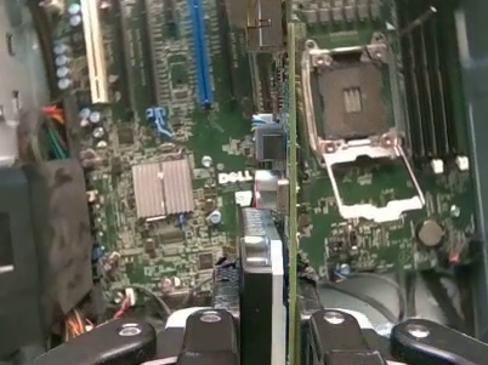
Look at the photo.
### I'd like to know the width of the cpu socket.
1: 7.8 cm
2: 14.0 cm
1

